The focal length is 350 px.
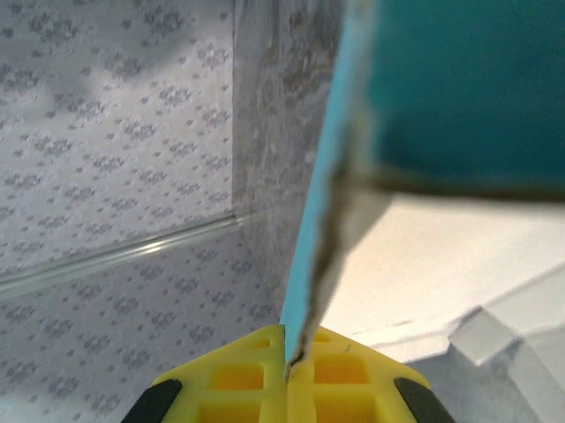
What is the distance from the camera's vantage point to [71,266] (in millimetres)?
743

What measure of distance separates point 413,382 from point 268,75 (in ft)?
1.381

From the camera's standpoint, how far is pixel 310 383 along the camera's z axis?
0.207 feet

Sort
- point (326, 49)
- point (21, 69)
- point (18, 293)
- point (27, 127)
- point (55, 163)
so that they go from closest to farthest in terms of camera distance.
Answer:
1. point (326, 49)
2. point (21, 69)
3. point (27, 127)
4. point (55, 163)
5. point (18, 293)

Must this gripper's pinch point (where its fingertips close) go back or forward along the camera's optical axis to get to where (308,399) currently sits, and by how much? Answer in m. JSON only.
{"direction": "back", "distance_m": 0.036}

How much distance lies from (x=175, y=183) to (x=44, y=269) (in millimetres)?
337

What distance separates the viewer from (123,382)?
64.3cm

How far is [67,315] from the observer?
70.1cm

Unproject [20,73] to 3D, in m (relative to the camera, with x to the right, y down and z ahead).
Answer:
(-0.336, -0.177, 0.436)

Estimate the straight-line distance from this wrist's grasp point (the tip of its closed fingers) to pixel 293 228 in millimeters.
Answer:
406

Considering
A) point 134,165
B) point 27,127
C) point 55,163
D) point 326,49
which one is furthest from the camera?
point 134,165

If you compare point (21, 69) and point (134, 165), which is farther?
point (134, 165)

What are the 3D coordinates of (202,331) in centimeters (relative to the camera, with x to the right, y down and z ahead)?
(-16.9, 25.0, 71.5)

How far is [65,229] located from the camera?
677 mm

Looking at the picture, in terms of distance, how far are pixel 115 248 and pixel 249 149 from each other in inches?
16.33

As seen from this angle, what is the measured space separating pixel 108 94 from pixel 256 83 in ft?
0.730

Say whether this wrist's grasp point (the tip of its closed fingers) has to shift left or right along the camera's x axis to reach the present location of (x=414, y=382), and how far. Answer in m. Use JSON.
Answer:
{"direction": "right", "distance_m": 0.023}

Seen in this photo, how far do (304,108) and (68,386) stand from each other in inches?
25.82

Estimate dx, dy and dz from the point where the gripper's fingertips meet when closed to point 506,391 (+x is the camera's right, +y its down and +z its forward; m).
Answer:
(0.143, 0.081, 0.128)

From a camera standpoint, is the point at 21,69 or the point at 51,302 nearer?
the point at 21,69

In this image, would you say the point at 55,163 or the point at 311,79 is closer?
the point at 311,79

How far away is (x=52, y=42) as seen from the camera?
424 millimetres

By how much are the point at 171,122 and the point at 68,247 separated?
0.371 metres

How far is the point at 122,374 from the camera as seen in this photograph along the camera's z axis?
0.649m

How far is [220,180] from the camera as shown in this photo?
75.5 cm

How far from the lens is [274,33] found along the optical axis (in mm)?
384

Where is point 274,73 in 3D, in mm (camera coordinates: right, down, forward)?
(-12, -167, 415)
